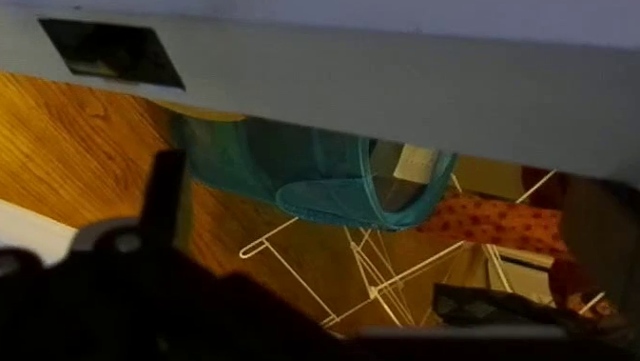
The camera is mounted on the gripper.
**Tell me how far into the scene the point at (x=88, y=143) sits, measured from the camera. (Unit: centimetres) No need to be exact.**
Approximately 134 cm.

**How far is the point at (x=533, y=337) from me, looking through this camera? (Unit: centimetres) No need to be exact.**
Approximately 10 cm.

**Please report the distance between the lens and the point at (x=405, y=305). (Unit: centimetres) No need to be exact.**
Approximately 276 cm.

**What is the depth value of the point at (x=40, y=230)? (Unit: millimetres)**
Approximately 430 mm.

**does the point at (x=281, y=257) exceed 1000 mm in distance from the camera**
Yes.

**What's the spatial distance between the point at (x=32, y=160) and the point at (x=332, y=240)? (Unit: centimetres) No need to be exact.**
Approximately 120 cm.

